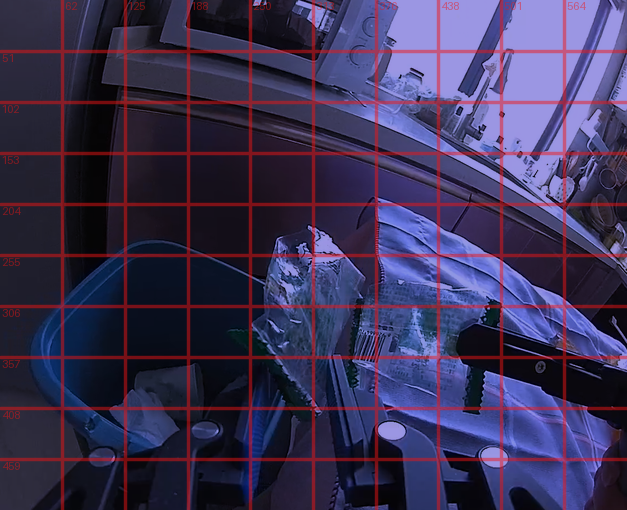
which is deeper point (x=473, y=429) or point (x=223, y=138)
point (x=223, y=138)

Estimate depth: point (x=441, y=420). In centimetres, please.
about 19.7 cm

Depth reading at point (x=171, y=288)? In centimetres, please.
about 32.7 cm

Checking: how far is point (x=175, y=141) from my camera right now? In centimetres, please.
about 47.4 cm

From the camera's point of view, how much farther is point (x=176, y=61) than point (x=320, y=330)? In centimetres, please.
about 32.3 cm

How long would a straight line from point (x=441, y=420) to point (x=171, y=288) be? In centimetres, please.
about 27.7 cm

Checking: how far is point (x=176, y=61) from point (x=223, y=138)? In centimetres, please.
about 15.3 cm

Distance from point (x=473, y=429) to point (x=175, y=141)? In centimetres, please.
about 51.8 cm

